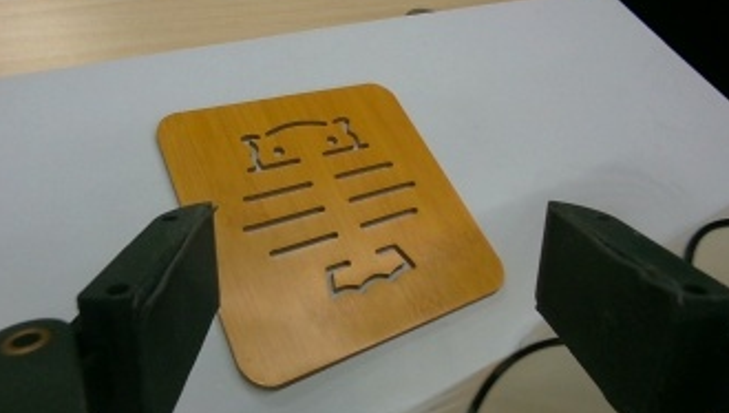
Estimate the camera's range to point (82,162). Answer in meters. 0.209 m
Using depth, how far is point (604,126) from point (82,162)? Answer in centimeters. 33.3 cm
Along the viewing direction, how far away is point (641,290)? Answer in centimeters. 7.3 cm
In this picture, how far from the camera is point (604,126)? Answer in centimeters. 35.1 cm
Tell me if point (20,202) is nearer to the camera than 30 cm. yep
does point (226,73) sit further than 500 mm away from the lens nope
